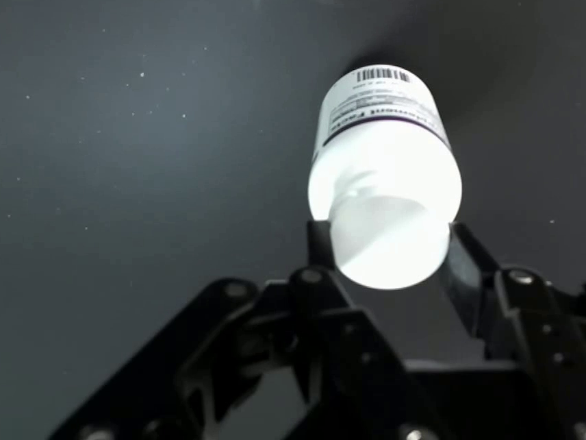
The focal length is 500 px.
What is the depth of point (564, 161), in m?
0.266
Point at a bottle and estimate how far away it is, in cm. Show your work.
Pixel: (383, 166)
Edges: (311, 165), (461, 189)
Apparent span = sqrt((461 - 311)**2 + (189 - 165)**2) = 152 px
Physical span ~ 5.2 cm
Distance from the camera = focal length * physical span / apparent span = 500 * 5.2 / 152 = 17.1 cm
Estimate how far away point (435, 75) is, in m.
0.250
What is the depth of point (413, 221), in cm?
15.7
